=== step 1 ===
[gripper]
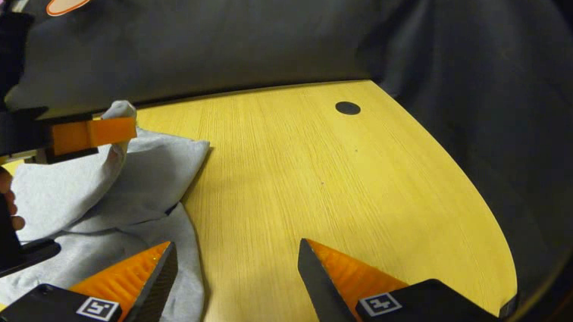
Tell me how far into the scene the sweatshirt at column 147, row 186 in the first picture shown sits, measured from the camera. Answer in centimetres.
approximately 30.0 centimetres
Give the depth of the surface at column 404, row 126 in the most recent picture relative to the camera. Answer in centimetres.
approximately 45.7 centimetres
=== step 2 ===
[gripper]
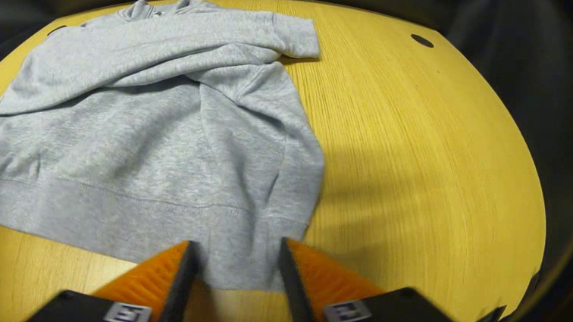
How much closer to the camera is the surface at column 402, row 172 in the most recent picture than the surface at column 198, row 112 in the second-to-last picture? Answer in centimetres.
28.4 centimetres
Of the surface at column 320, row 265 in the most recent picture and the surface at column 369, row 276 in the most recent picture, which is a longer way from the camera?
the surface at column 369, row 276 in the most recent picture
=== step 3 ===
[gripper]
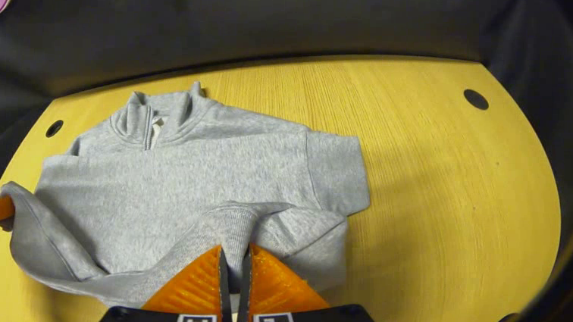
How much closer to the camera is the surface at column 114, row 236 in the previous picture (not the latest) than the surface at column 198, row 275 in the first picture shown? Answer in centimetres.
9.2 centimetres
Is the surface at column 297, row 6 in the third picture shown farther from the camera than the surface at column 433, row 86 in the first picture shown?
no
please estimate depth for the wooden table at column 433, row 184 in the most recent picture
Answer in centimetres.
approximately 25.4 centimetres
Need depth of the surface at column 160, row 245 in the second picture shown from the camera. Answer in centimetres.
approximately 13.9 centimetres
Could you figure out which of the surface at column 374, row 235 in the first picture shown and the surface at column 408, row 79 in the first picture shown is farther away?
the surface at column 408, row 79 in the first picture shown
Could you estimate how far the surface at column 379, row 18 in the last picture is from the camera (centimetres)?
approximately 33.5 centimetres
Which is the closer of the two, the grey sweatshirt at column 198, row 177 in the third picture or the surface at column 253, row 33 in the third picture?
the grey sweatshirt at column 198, row 177 in the third picture
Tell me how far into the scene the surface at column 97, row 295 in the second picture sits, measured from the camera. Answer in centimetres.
approximately 6.4 centimetres
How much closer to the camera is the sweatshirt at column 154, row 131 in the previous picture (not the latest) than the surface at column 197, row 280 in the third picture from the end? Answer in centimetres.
3.4 centimetres
